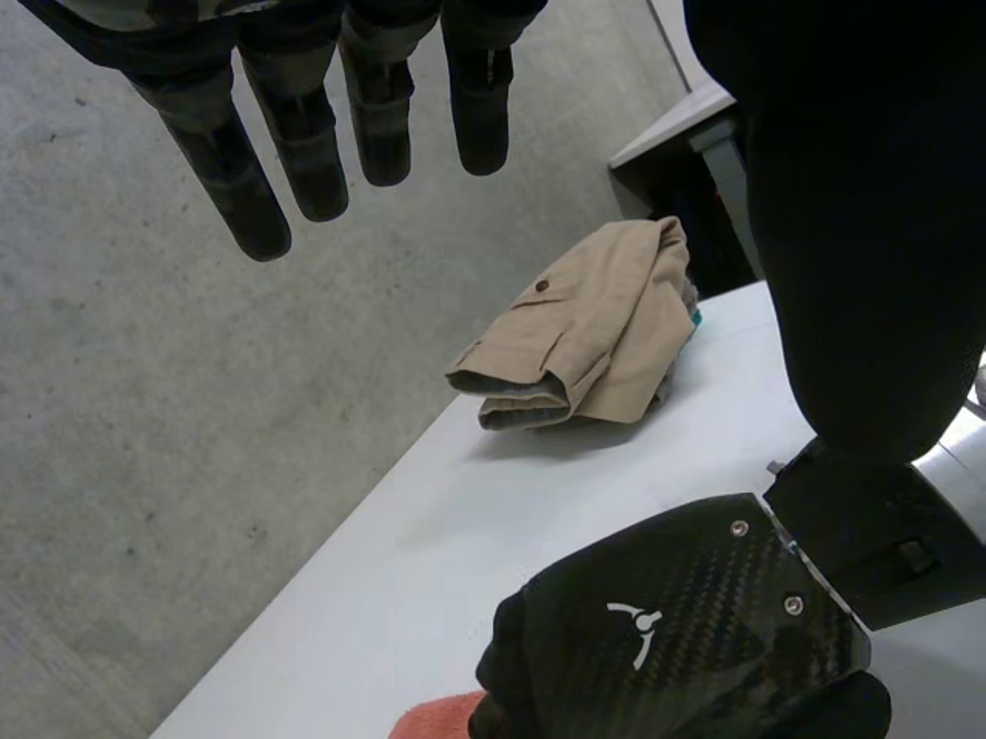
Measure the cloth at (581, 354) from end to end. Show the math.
Physical span ≈ 26.1 cm
Endpoints: (508, 429), (686, 250)
Span in pixels = √((686 − 508)² + (429 − 250)²) = 252 px
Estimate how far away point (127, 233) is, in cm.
69.9
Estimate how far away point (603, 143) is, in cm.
176.1
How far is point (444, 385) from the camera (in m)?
1.026
